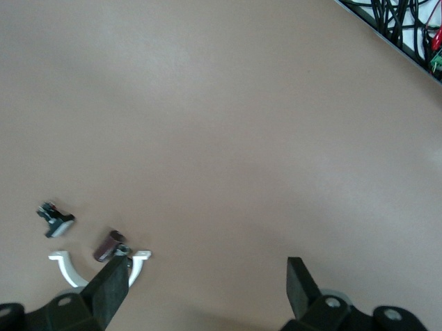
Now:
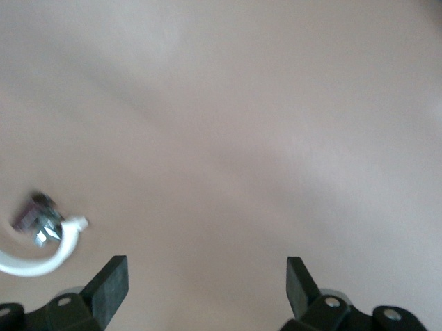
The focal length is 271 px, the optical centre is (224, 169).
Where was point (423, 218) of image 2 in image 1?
[430, 245]
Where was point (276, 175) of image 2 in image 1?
[302, 212]
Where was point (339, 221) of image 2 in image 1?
[357, 249]
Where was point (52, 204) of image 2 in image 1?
[125, 241]
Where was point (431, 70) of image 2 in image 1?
[423, 126]
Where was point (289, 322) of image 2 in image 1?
on the gripper
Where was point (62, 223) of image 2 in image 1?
[133, 256]
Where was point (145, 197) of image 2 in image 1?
[197, 233]
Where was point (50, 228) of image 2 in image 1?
hidden
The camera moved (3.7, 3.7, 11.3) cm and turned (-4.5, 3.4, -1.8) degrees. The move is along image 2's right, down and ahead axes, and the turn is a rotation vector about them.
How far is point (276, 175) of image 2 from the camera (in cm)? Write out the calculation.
Match in image 1: (302, 212)
Lens distortion: small
With the camera's turn undone = (302, 212) rotated by (4.5, -3.4, 1.8) degrees = (283, 192)
Parallax in y = 192 − 175 = 17 px
Pixels from centre = 192 − 169 = 23 px
Depth = (focal length × move down − pixels from centre × move ahead) ÷ parallax = (271 × 3.7 − 23 × 11.3) ÷ 17 = (1002.7 − 259.9) ÷ 17 = 742.8 ÷ 17 = 43.7 cm
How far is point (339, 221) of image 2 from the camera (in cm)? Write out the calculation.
Match in image 1: (357, 249)
Lens distortion: small
With the camera's turn undone = (357, 249) rotated by (4.5, -3.4, 1.8) degrees = (333, 228)
Parallax in y = 228 − 221 = 7 px, too small to triangulate
Depth by eye ≈ 44.8 cm
